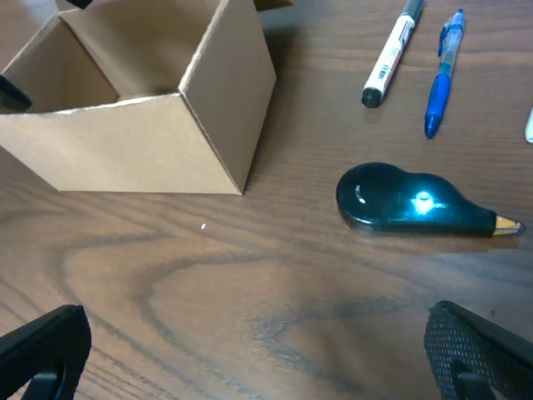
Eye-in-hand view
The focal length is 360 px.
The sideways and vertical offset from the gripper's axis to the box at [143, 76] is 121 millimetres to the left and 30 millimetres up.
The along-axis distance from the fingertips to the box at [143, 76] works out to 335 millimetres.
